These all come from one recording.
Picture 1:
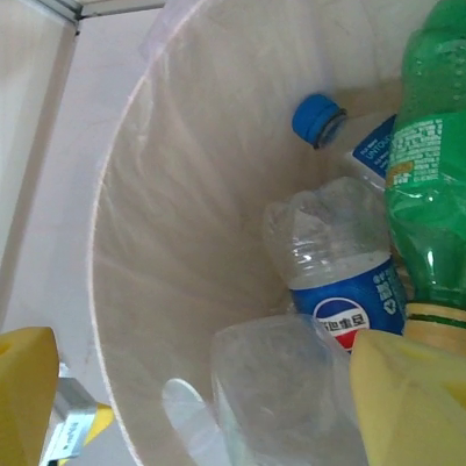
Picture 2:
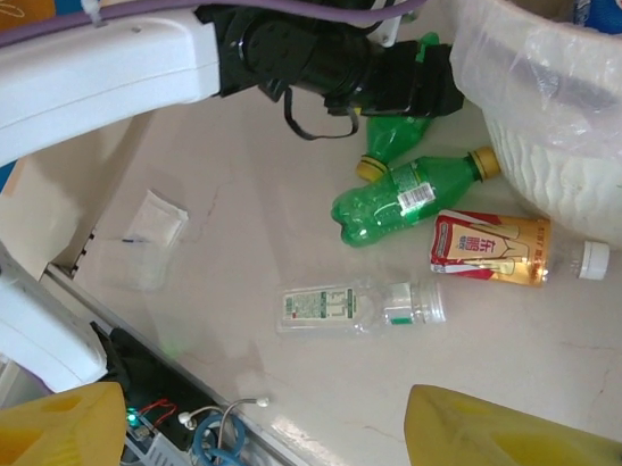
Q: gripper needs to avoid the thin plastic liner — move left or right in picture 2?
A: left
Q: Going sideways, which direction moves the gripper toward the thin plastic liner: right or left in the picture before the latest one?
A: right
